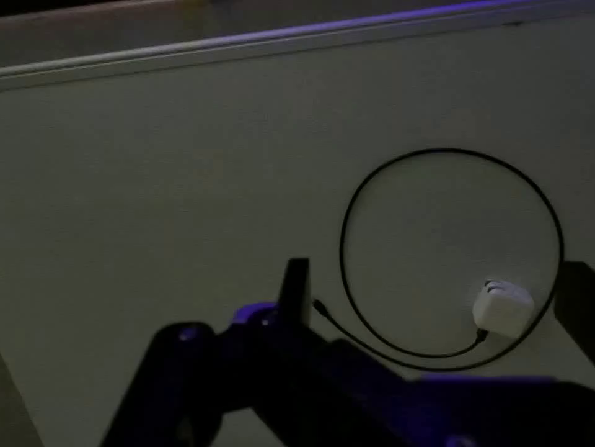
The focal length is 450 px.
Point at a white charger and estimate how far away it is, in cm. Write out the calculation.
Location: (504, 303)
Opposite edges: (476, 299), (530, 317)
Size in the image = √((530 − 476)² + (317 − 299)²) = 57 px
Physical size ≈ 5.4 cm
Depth = focal length × physical size / size in the image = 450 × 5.4 / 57 = 42.6 cm
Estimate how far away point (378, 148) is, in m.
0.413
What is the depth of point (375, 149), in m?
0.414
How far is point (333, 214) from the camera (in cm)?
44.2
